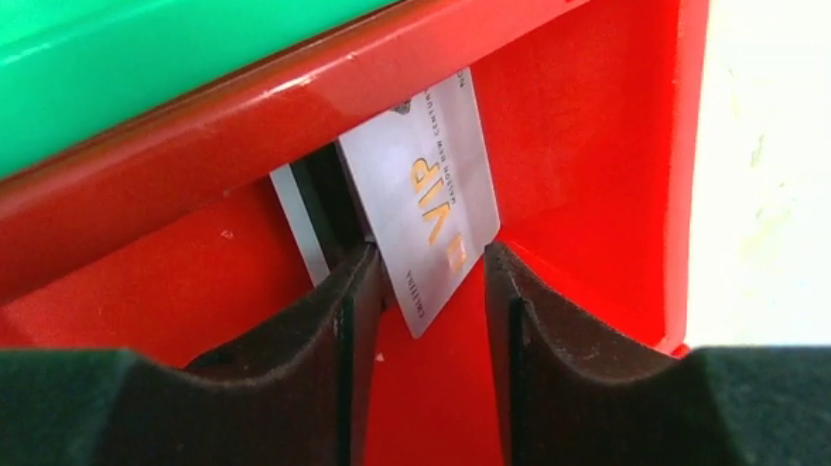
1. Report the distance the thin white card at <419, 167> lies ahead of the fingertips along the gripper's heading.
1.8 centimetres
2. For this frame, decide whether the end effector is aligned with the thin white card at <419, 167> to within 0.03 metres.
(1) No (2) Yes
2
